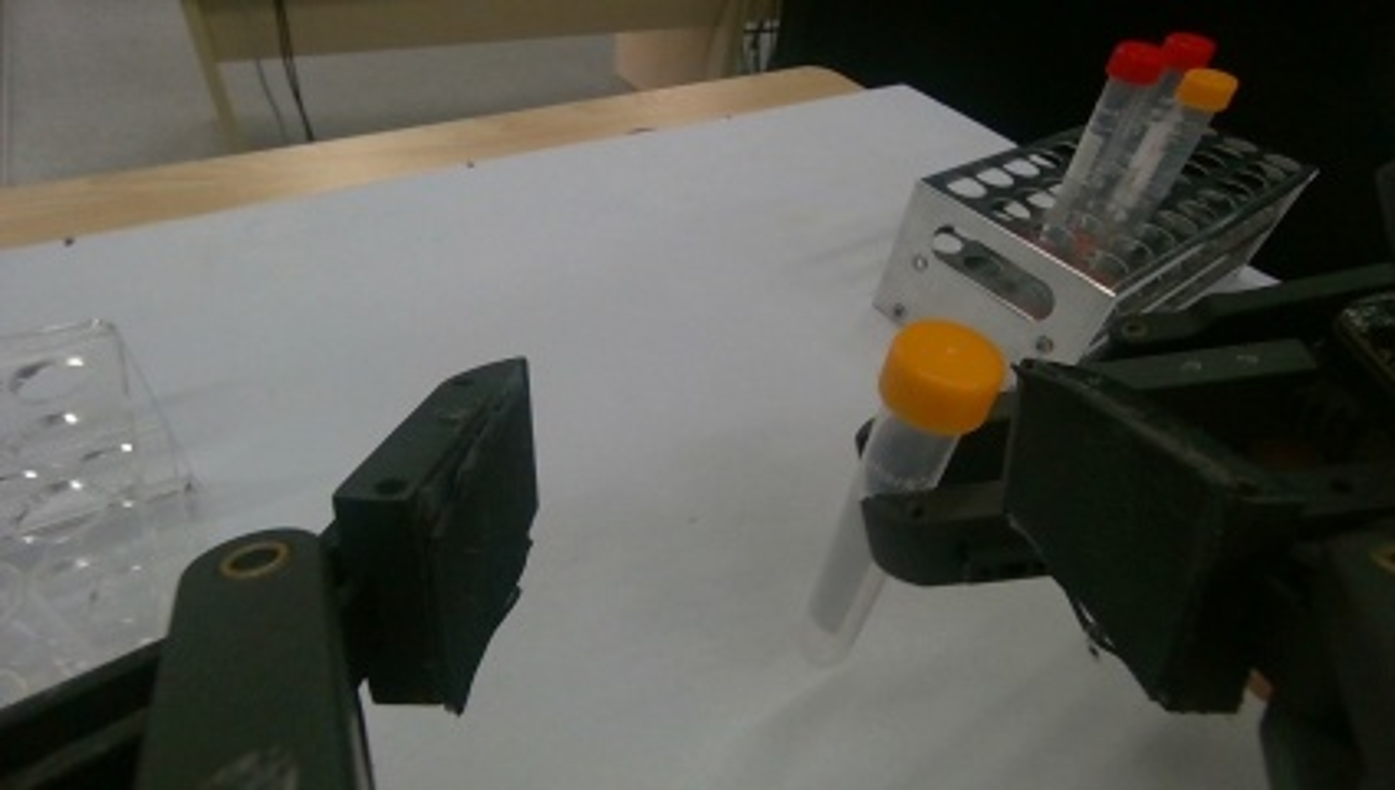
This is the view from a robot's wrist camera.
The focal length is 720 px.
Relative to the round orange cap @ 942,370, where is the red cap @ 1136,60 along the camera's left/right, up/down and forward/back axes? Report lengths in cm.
right by 14.5, then up by 14.0, then forward by 17.5
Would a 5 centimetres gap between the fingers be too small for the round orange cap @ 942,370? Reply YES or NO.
NO
